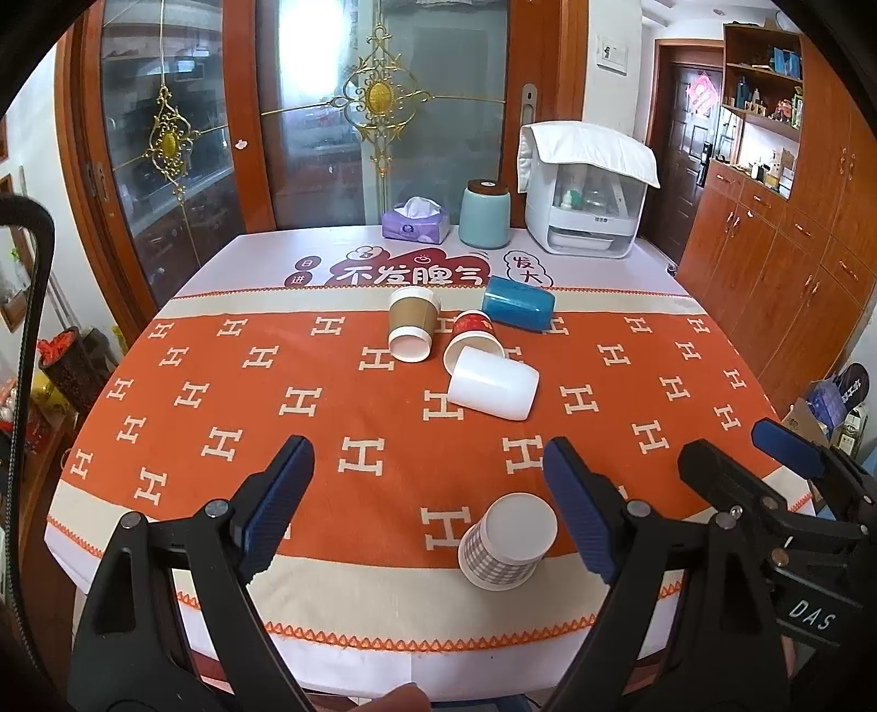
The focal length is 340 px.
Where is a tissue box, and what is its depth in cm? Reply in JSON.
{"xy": [415, 225], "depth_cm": 70.7}
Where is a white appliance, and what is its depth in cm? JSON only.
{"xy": [587, 192], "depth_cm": 62.2}
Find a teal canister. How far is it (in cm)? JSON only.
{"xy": [484, 214], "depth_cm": 66.4}
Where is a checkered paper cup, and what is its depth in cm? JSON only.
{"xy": [507, 543], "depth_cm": 19.7}
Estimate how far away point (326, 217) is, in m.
0.841
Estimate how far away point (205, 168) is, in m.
0.734
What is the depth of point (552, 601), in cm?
21.9
